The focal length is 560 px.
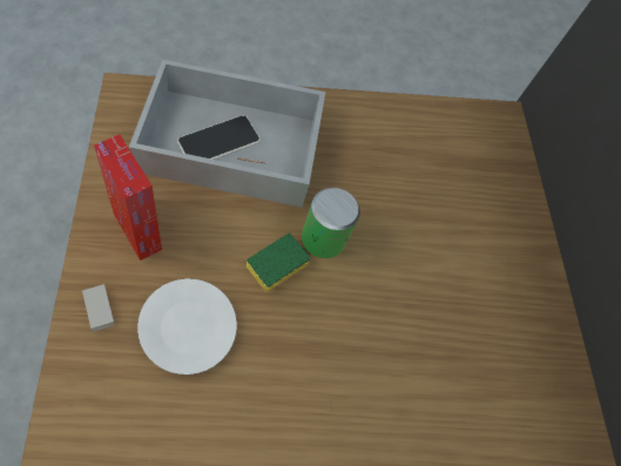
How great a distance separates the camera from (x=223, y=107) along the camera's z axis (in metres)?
1.040

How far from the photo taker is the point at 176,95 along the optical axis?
1035 mm

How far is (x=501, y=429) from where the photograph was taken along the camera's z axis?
85.7 cm

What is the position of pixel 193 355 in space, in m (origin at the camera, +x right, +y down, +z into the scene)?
(-0.174, 0.180, 0.818)

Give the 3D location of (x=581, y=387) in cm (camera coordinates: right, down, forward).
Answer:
(40.2, 23.1, 90.8)

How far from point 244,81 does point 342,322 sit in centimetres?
45.3

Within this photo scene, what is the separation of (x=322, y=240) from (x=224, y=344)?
8.54 inches

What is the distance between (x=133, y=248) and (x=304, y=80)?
1.355 metres

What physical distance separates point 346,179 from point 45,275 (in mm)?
1030

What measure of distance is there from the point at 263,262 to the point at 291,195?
13.1 cm

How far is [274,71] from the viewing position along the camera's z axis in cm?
206.8

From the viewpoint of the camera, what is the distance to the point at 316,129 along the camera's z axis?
959 millimetres

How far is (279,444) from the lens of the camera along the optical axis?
2.594ft

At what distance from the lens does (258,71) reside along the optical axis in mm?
2056

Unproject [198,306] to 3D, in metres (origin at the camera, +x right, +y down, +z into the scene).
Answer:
(-0.173, 0.114, 0.855)

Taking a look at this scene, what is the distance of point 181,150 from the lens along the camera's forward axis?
98.0 centimetres

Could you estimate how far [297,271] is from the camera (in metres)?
0.911

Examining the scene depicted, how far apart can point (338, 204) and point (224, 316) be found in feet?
0.792
